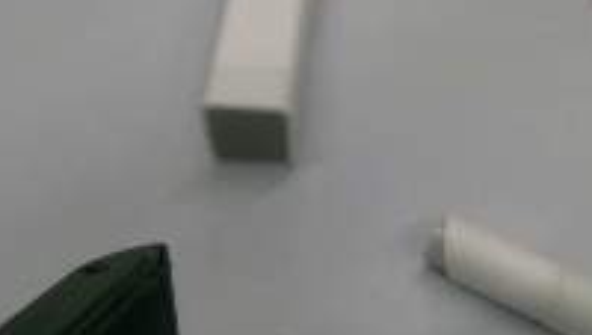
What's the depth of the surface at (108, 333) in this frame? Answer: 74 mm
Work out how far the surface at (111, 123) is from the camera's viewpoint. Answer: 166 mm
Is the camera closer to the surface at (69, 292) than to the surface at (102, 211)? Answer: Yes
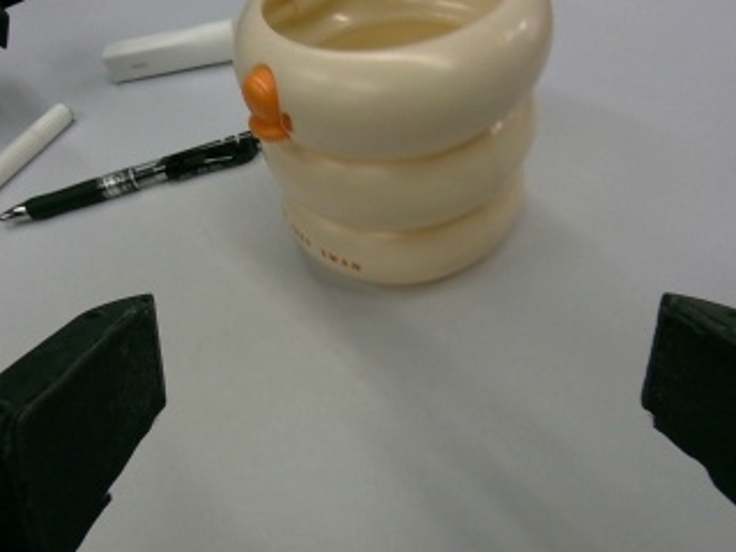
What's the depth of the surface at (63, 265) in this frame? Answer: 234 mm
Work out how far the surface at (548, 155) is from the camera's viewpoint. Answer: 243 mm
Is the camera closer to the surface at (343, 474) than to the surface at (440, 304)? Answer: Yes
